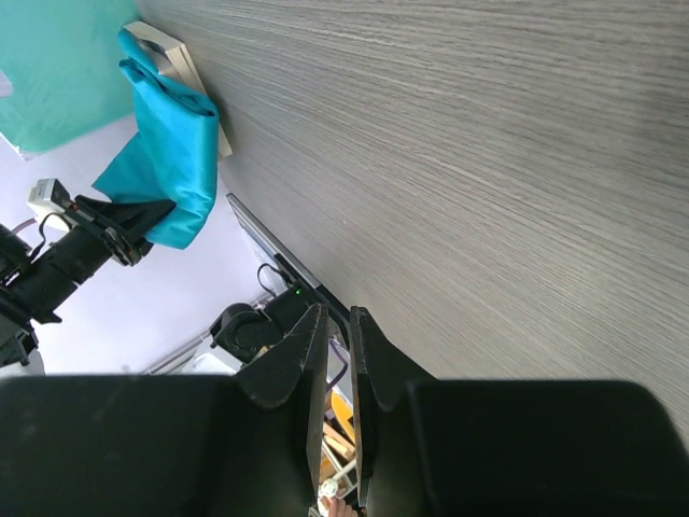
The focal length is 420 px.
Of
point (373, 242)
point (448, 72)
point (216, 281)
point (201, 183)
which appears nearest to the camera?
point (448, 72)

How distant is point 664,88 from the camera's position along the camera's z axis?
106 mm

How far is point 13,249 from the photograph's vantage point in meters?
0.483

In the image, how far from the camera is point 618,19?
0.106 meters

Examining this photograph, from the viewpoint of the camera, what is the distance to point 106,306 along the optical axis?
816 mm

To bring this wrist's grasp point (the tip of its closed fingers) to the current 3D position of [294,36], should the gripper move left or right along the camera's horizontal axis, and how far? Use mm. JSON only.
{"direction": "left", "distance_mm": 28}

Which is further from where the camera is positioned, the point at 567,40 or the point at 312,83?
the point at 312,83

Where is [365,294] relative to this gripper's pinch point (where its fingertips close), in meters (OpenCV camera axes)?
(0.022, 0.018, 0.271)

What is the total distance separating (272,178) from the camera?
0.468m

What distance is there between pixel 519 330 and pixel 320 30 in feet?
0.625

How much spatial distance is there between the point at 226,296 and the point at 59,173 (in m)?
0.419

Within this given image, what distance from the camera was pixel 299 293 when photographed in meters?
0.621

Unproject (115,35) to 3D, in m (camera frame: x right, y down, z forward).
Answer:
(-0.331, -0.321, 0.600)

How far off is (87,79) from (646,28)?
2.328 feet

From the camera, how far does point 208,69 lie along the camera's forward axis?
1.453ft

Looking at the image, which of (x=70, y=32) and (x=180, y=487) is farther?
(x=70, y=32)

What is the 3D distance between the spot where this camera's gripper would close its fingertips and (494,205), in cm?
8.7

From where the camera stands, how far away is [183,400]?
0.034 metres

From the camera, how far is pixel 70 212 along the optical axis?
521 millimetres

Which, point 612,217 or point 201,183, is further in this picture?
point 201,183

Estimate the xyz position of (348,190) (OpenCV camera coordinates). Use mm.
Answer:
(2, -50, 310)

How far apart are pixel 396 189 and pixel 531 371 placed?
12.8cm

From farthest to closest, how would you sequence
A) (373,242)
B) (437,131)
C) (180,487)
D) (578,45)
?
(373,242), (437,131), (578,45), (180,487)

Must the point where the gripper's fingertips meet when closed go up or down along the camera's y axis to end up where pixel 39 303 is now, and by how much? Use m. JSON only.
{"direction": "down", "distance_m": 0.035}

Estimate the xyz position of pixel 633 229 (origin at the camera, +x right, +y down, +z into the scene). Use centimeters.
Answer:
(9.3, -0.9, 13.5)

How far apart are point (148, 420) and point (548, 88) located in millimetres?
144

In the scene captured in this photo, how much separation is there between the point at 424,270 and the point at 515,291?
0.260 ft
